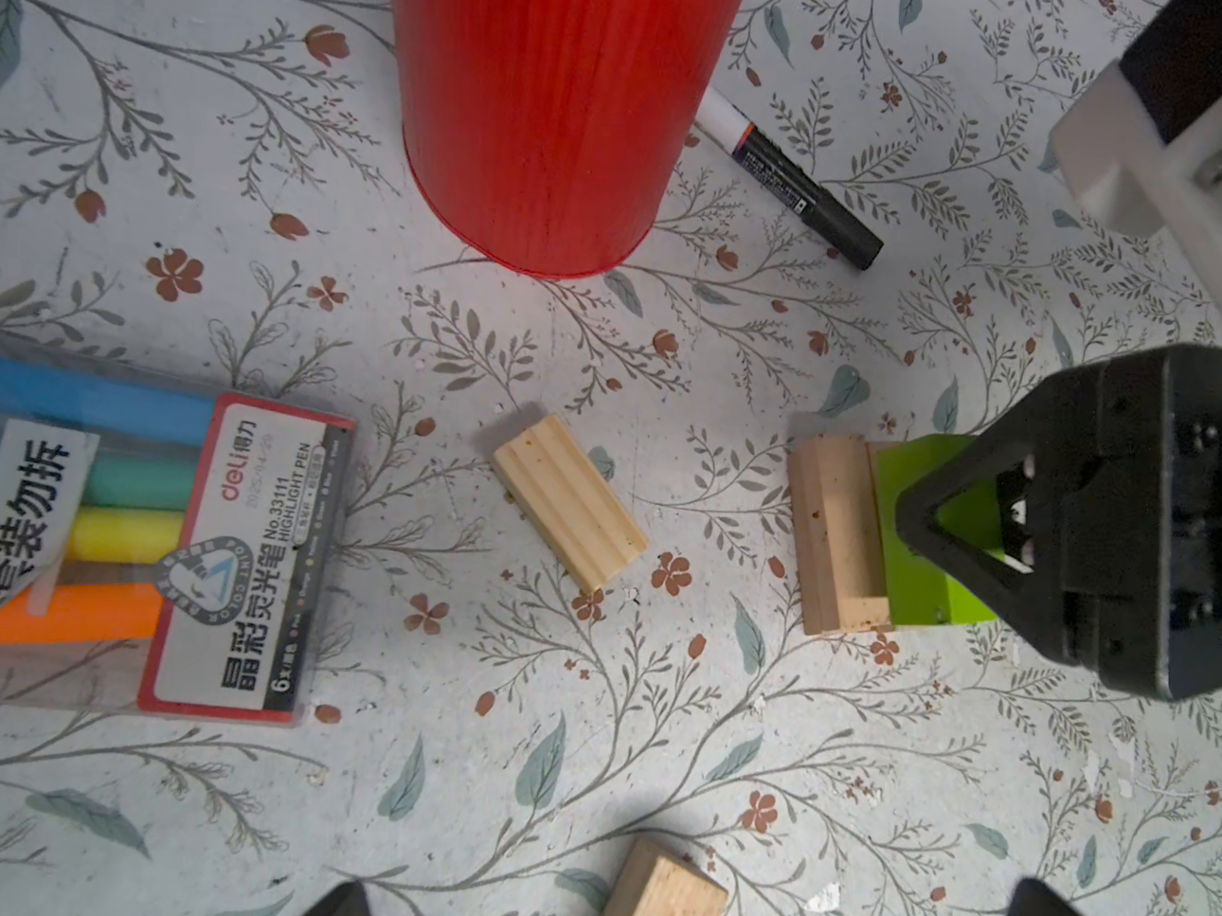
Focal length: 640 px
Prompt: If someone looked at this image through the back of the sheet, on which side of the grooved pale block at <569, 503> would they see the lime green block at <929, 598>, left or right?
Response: left

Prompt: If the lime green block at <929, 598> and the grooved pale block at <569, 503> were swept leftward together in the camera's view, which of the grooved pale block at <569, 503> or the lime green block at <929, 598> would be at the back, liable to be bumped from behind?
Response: the lime green block

